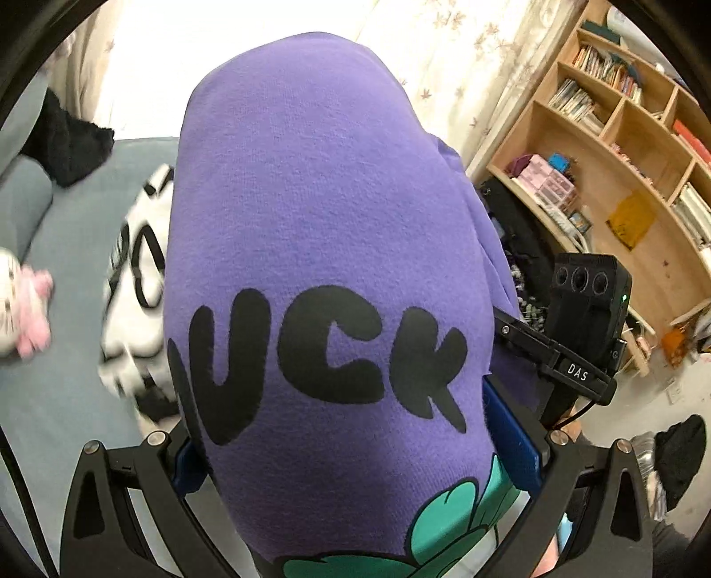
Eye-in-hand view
Q1. Tell me how far it is between the spot at (x=442, y=127) and the spot at (x=492, y=427). Use mm. Digits only.
A1. 1380

Q2. quick q: the spot at (x=521, y=191) under 1500 millimeters from the cam? (Y/N)
A2. Y

Q3. How far into the scene is the spot at (x=492, y=427), counting from the camera in mm? Digits only.
A3. 87

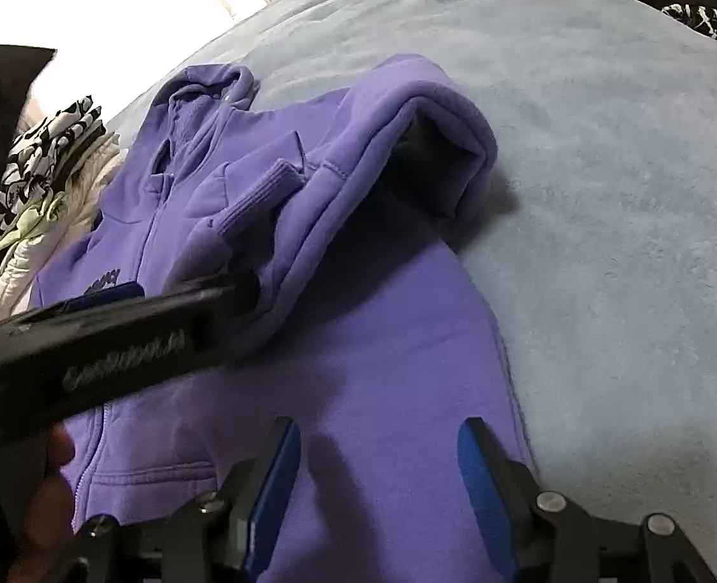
Q4. Tell me how far it is between the spot at (x=305, y=311) and the spot at (x=664, y=259). Use mm. Digits only.
A4. 168

Q5. quick q: the spot at (x=396, y=22) under 600 millimeters from the cam? (Y/N)
A5. Y

Q6. How far into the scene is the spot at (x=329, y=6), counting from the camera in mm? Digits only.
A6. 617

